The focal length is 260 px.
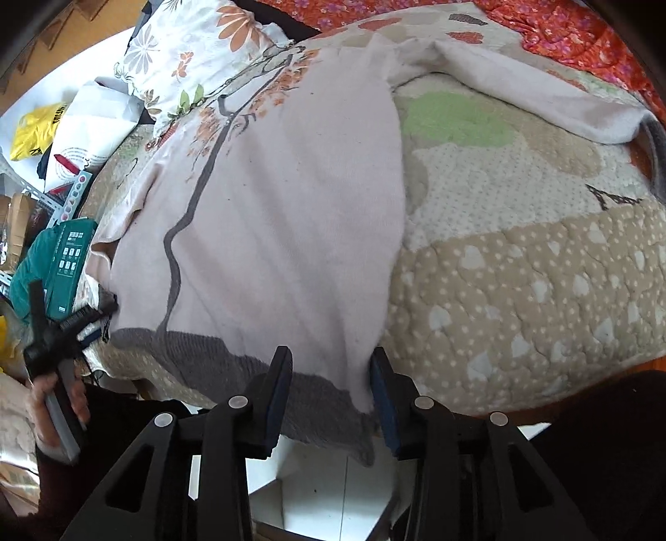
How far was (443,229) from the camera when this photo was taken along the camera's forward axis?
132 millimetres

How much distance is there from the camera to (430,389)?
116 mm

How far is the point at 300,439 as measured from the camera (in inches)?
5.48

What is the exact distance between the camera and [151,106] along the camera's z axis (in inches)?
17.27

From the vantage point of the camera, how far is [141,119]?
1.864 feet

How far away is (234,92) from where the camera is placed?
37.5cm

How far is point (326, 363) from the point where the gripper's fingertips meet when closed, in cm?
0.9

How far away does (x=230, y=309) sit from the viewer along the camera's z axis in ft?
0.558

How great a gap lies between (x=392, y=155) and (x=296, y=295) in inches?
4.64

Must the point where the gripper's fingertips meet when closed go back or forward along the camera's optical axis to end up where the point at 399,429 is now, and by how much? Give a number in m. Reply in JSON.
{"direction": "back", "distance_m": 0.060}

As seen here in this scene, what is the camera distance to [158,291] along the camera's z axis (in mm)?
226

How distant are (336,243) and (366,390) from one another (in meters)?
0.086

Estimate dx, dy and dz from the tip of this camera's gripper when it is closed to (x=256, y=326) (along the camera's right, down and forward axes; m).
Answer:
(-0.048, -0.011, 0.030)

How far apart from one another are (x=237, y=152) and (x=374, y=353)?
0.820 feet

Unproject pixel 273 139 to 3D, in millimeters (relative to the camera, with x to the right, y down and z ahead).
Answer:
(-55, -145, 219)

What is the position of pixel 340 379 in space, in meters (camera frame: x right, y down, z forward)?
(0.006, 0.050, 0.130)

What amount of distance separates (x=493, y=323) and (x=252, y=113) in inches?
13.59

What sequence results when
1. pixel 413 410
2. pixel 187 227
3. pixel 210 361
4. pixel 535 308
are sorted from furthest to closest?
pixel 187 227, pixel 210 361, pixel 535 308, pixel 413 410

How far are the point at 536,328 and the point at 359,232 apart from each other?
0.377 ft

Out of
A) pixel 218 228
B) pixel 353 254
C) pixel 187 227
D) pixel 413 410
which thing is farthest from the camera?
pixel 187 227

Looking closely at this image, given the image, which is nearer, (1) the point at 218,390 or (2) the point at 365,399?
(2) the point at 365,399

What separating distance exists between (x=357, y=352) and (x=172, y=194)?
0.344 meters

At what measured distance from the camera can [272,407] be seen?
78mm

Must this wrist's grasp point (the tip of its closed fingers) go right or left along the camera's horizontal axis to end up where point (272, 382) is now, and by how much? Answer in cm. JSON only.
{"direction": "left", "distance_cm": 2.2}

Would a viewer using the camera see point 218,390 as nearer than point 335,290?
No

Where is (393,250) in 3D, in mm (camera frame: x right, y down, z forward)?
(36, -20, 140)

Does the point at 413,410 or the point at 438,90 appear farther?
the point at 438,90
